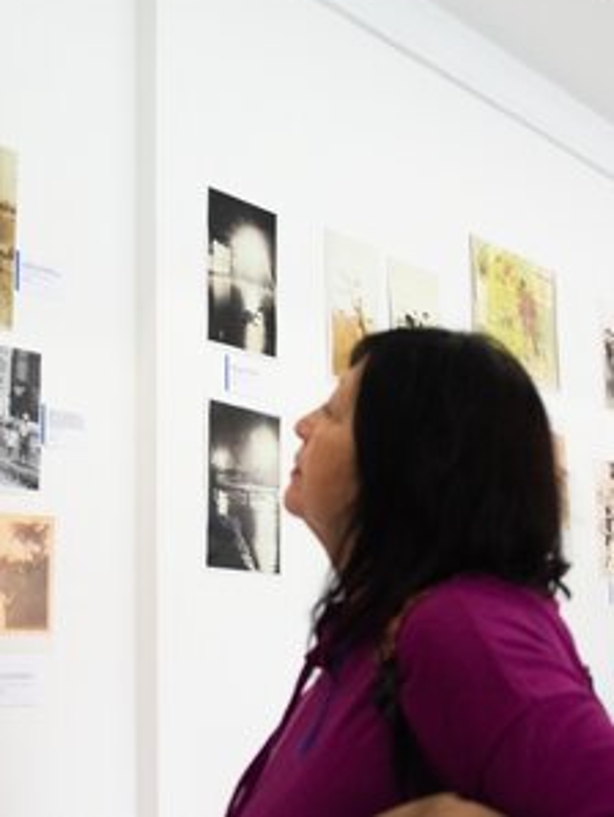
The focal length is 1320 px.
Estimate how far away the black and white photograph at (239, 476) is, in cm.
264.3
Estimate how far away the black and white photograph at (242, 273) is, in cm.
271.9
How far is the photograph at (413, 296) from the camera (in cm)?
324.8
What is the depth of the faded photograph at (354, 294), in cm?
303.7
